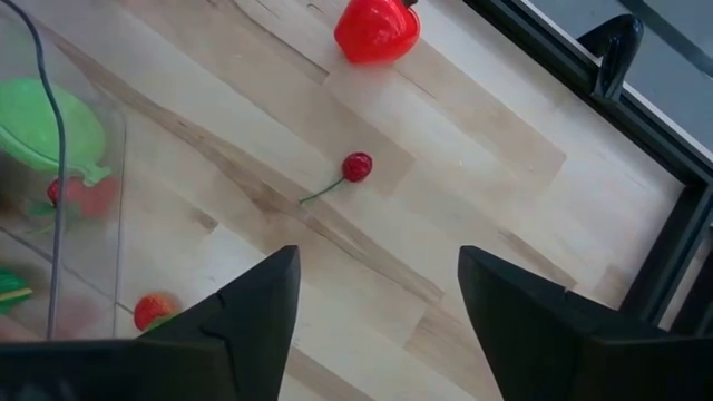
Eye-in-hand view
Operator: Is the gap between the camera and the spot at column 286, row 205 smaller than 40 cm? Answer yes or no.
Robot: yes
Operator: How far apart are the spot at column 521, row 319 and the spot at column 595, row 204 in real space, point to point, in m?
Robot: 0.307 m
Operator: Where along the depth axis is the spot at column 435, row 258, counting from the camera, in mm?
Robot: 296 mm
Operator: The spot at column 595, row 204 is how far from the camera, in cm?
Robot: 32.3 cm
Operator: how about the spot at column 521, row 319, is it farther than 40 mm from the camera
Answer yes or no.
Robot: yes
